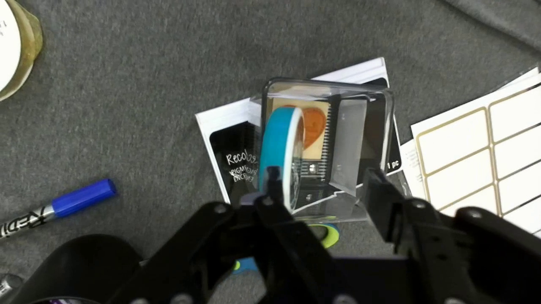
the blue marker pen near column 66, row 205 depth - 25.7 cm
